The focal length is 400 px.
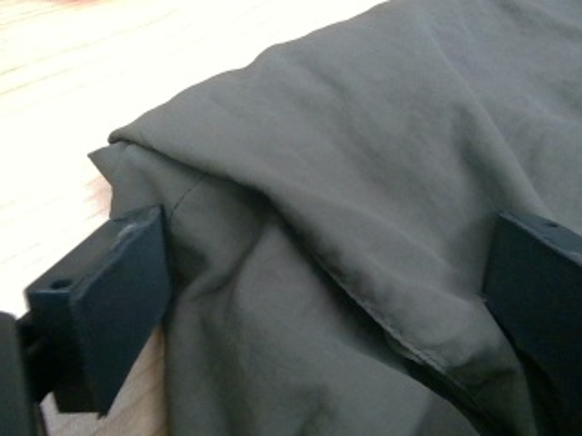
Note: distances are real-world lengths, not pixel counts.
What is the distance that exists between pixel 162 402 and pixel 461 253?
0.249ft

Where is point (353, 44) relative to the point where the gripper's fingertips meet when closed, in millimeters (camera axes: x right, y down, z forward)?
(10, -64, 17)

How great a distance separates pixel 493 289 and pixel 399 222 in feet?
0.09

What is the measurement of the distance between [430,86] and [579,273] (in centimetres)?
7.1

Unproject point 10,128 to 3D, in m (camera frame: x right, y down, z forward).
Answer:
(-0.085, -0.027, 0.117)

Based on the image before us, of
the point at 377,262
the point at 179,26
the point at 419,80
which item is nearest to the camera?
the point at 377,262

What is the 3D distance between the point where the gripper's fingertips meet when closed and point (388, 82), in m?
0.05

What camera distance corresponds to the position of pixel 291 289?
0.09 m

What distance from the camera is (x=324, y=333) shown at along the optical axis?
84 mm

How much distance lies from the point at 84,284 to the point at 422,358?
6.6 cm

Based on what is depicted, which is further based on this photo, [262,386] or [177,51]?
[177,51]

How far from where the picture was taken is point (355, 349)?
0.08 m

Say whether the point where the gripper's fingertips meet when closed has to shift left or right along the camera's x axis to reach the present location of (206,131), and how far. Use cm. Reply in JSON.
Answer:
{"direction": "left", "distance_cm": 3.2}

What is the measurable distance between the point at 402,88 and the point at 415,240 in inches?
1.96

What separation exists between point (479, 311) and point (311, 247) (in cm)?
4.0

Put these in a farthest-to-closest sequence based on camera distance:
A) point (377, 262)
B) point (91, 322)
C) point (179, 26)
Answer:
1. point (179, 26)
2. point (377, 262)
3. point (91, 322)

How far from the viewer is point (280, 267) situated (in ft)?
0.30

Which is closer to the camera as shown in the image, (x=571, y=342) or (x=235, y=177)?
(x=571, y=342)

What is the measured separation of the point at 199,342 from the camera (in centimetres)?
8.4

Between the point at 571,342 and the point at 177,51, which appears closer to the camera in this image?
the point at 571,342

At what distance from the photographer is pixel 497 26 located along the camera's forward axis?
0.16 metres

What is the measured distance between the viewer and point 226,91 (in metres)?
0.11

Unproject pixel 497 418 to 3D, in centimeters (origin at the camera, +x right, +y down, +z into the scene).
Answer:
(4.2, 4.1, 8.0)

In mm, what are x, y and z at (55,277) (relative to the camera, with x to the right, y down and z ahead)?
(-38, 9, 63)

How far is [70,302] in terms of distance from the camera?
5.8 centimetres

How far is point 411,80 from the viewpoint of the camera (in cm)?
12.0

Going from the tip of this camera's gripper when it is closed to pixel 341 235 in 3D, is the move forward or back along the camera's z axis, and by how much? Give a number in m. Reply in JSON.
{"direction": "back", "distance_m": 0.021}
